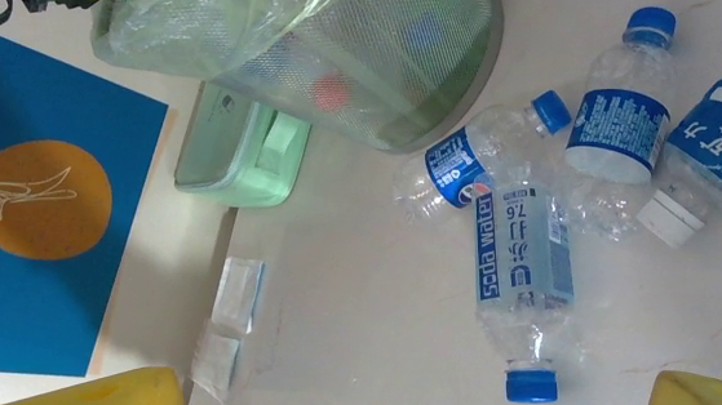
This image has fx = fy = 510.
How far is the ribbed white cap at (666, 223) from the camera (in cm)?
28.2
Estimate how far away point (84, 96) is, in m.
0.707
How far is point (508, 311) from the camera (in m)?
0.327
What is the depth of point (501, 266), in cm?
33.6
